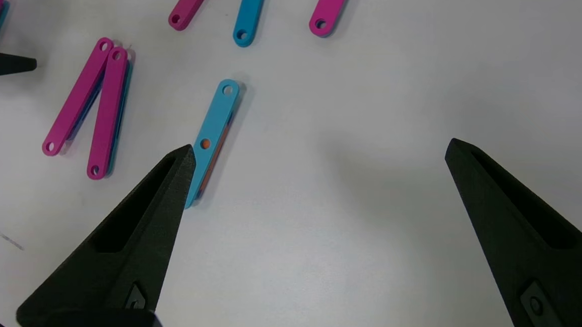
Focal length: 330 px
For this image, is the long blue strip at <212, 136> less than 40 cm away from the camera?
Yep.

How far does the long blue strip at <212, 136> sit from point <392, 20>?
Roughly 17.8 cm in a straight line.

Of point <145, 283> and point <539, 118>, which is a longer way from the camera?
Point <539, 118> sits farther back.

